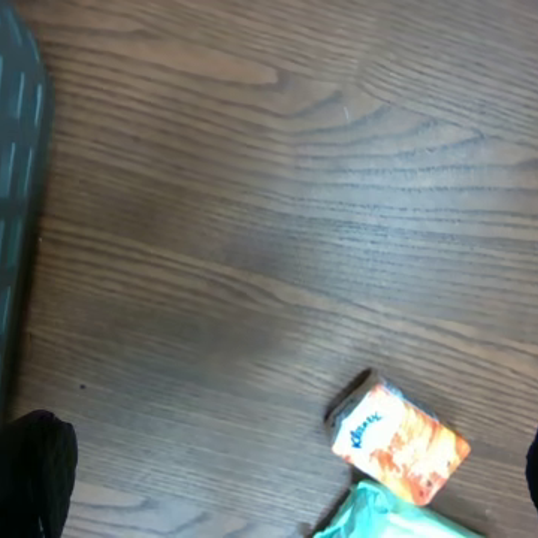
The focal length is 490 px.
Q: In gripper-forward terms, how far away is the snack bag at 392,441 from the tips? I need it in mm. A rough figure will do.
A: 147 mm
Q: Is the snack bag at 392,441 right of the gripper or left of it?
A: right
